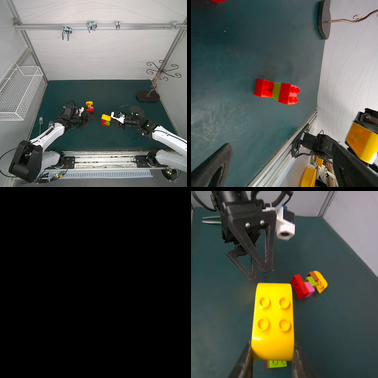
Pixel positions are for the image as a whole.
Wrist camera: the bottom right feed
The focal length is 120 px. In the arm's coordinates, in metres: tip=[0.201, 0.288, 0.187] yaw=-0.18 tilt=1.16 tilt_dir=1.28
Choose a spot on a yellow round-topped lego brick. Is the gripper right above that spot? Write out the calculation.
Yellow round-topped lego brick: pixel (273, 321)
Going straight down, the gripper lands at: (269, 349)
Error right in the image ~ -0.002 m
Error up in the image ~ 0.015 m
Image right, in the arm's axes = (cos(yaw), sin(yaw)) = (cos(-0.18), sin(-0.18)) = (0.984, -0.179)
Image up, in the arm's axes = (-sin(yaw), cos(yaw)) = (0.179, 0.984)
Move = error right * image right + error up * image up = -0.002 * (0.984, -0.179) + 0.015 * (0.179, 0.984) = (0.001, 0.015) m
New position = tip + move = (0.201, 0.288) + (0.001, 0.015) = (0.202, 0.303) m
Distance to move = sqrt(0.001**2 + 0.015**2) = 0.015 m
Lined up (within 0.02 m)? 0.015 < 0.02, so yes
